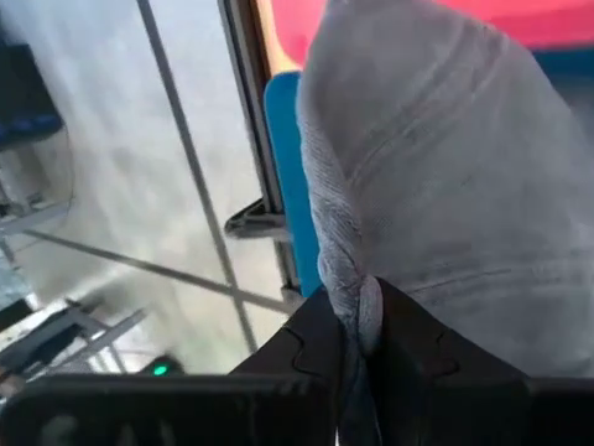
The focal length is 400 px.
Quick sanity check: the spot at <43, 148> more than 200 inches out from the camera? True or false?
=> False
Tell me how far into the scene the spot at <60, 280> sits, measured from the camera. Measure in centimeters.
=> Roughly 356.5 centimeters from the viewpoint.
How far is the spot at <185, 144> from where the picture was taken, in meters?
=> It's 1.741 meters away.
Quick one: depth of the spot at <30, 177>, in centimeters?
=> Around 274.1 centimeters.
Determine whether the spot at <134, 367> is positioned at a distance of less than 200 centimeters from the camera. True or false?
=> False
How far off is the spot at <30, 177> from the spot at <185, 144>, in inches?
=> Approximately 64.5 inches.
